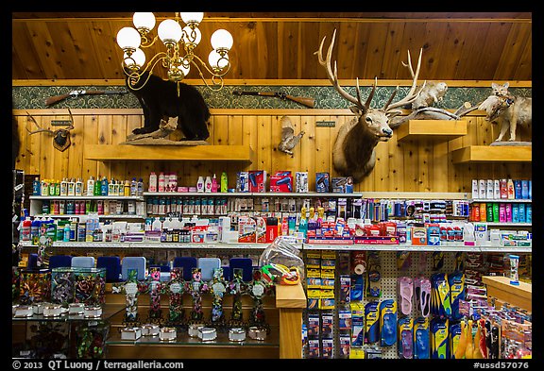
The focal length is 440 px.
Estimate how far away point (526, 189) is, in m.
5.312
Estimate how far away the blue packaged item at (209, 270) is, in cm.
256.4
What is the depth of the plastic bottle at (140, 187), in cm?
543.8
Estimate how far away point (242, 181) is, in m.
5.355
